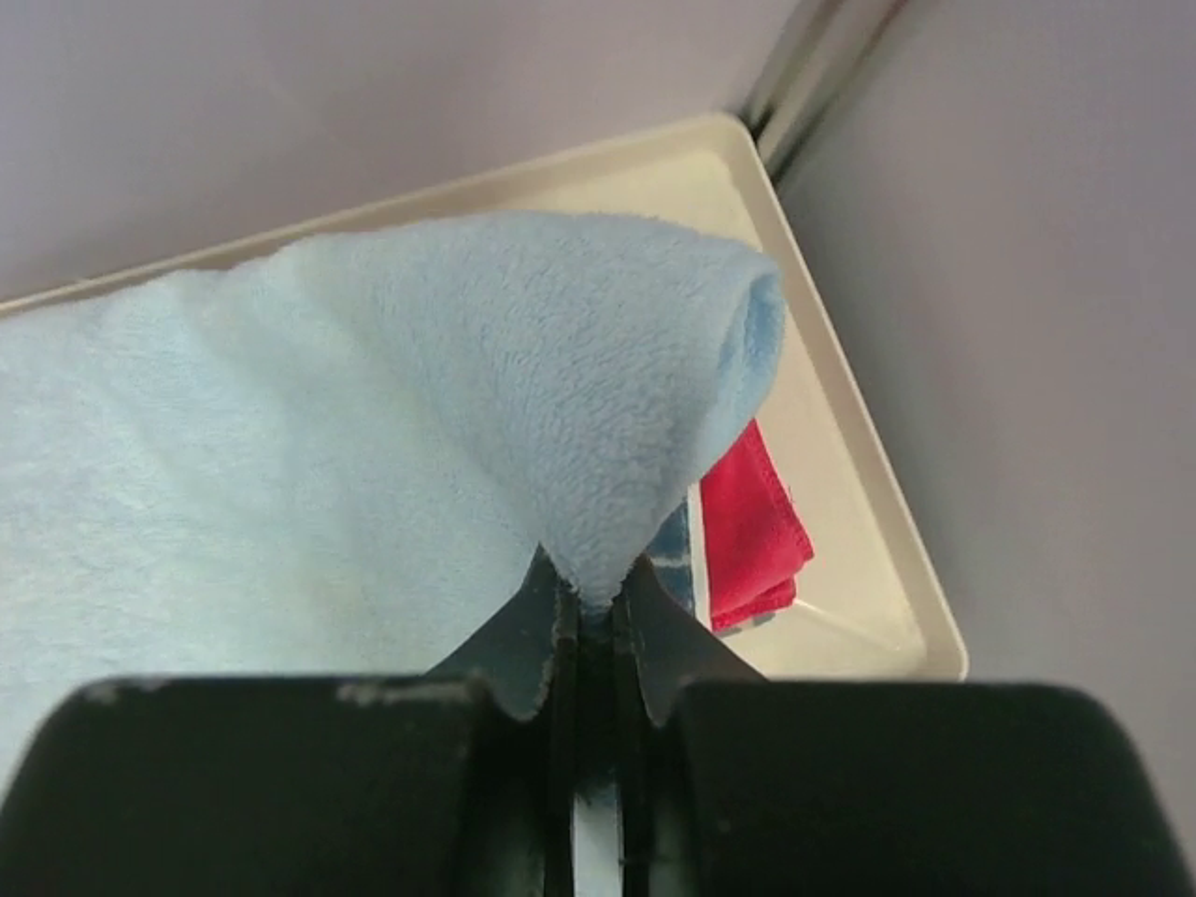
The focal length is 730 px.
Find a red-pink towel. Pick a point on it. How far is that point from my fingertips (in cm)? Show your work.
Where the fingertips would meet: at (596, 552), depth: about 14.9 cm
Red-pink towel: at (757, 541), depth: about 29.4 cm
Forward = object depth - fingertip depth = 29.4 - 14.9 = 14.5 cm
Right of the fingertips: about 6.3 cm
Down from the fingertips: about 1.4 cm
Total distance = sqrt(forward^2 + right^2 + down^2) = sqrt(14.5^2 + 6.3^2 + 1.4^2) = 15.9 cm
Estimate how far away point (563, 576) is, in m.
0.116
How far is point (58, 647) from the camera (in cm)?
24.1
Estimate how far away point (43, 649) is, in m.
0.240
